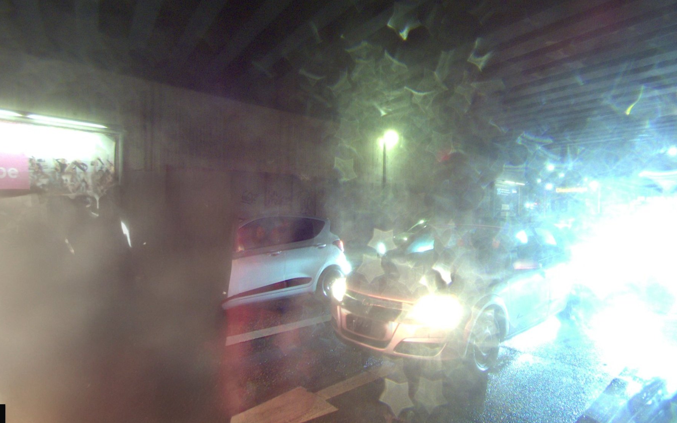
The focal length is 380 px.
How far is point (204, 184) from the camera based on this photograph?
36.7ft

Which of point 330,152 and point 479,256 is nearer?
point 479,256

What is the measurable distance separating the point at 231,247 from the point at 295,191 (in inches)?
332

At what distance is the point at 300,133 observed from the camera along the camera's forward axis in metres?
13.6

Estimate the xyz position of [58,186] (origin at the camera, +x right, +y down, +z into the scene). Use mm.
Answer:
(-6561, -569, 8840)

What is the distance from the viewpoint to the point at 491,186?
921 inches

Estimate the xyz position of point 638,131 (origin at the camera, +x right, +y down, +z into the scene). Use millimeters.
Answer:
(14275, -3637, 17907)

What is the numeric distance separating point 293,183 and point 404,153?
6.54 meters

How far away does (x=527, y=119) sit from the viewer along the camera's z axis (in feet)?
52.2

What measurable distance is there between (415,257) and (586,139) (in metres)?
20.1

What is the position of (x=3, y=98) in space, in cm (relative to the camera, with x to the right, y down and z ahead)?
(-730, -237, 824)

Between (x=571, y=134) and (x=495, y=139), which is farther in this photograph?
(x=495, y=139)

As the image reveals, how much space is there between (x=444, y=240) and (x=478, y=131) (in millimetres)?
14143

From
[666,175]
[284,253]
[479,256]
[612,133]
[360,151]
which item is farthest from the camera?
[666,175]

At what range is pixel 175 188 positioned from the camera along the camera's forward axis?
10.7 metres

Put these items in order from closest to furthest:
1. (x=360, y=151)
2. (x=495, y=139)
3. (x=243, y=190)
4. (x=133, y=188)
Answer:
(x=133, y=188) → (x=243, y=190) → (x=360, y=151) → (x=495, y=139)

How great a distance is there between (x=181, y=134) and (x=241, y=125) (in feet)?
6.36

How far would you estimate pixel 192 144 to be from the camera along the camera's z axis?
11.0 metres

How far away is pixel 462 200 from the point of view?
21.2 metres

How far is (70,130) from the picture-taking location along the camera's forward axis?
29.3 ft

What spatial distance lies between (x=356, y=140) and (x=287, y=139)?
3405 mm

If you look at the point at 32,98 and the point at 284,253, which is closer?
the point at 284,253

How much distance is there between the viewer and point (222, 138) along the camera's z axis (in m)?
11.6
